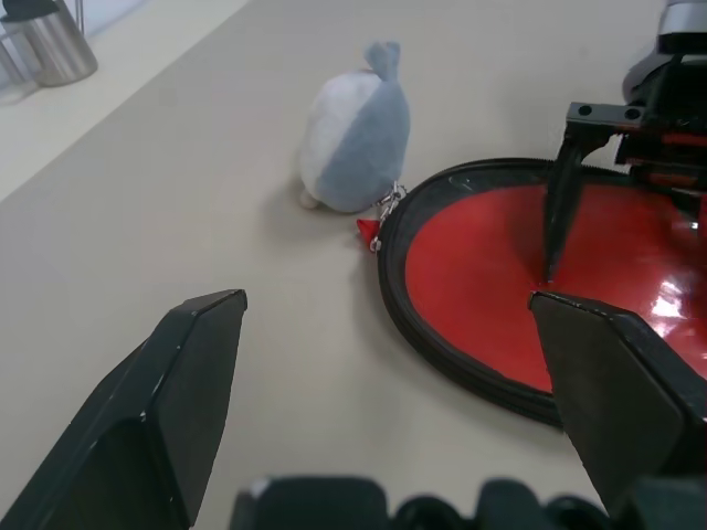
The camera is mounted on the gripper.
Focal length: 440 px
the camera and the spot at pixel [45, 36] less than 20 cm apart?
no
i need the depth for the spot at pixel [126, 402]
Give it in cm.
approximately 6.0 cm
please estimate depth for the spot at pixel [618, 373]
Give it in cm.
approximately 7.1 cm
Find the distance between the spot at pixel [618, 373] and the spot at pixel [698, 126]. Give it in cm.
approximately 17.0 cm
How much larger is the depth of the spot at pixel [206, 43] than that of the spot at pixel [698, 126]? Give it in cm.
approximately 37.7 cm
